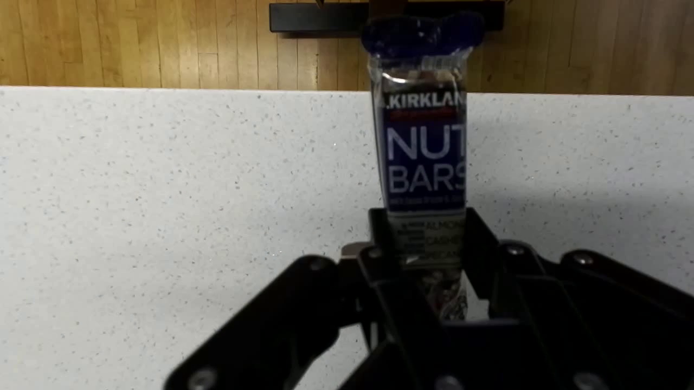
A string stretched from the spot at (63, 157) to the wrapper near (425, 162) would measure 32.5 centimetres.
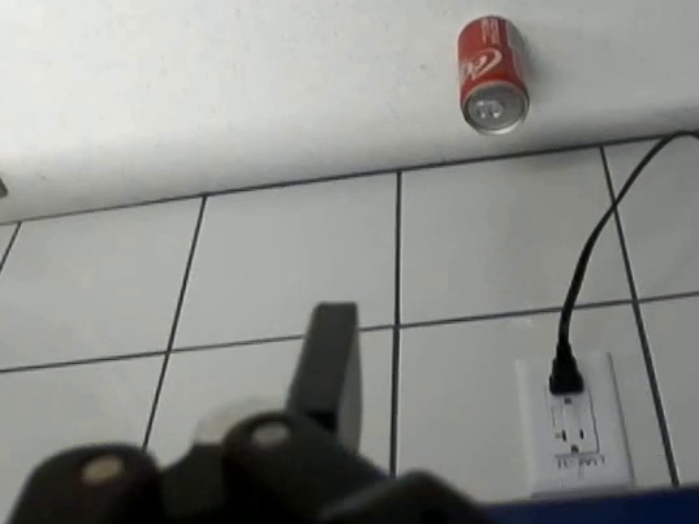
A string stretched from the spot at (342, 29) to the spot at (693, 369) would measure 41.7 centimetres.
